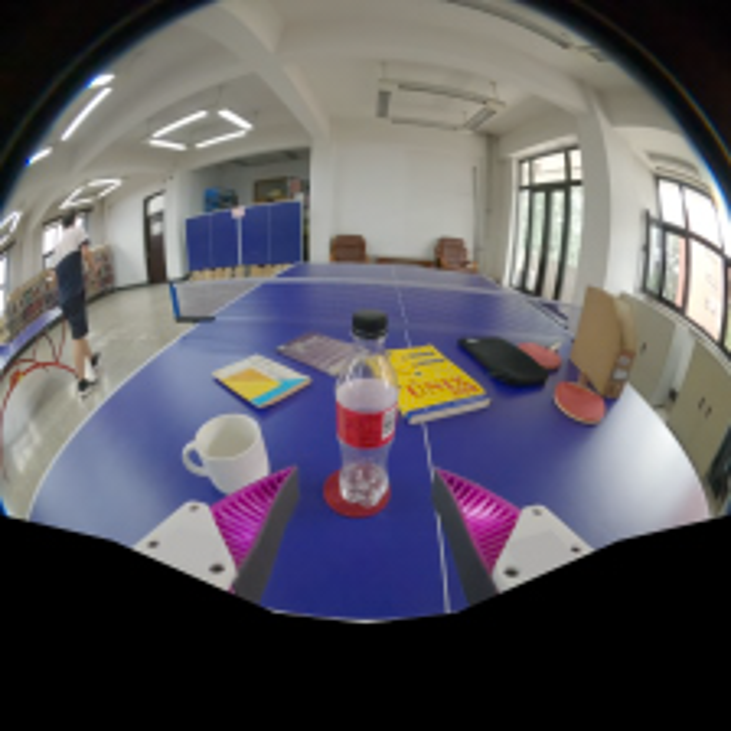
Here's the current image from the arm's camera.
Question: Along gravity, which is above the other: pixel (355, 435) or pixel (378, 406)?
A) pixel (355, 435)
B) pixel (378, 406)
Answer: B

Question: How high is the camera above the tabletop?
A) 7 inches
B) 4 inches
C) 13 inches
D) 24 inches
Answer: C

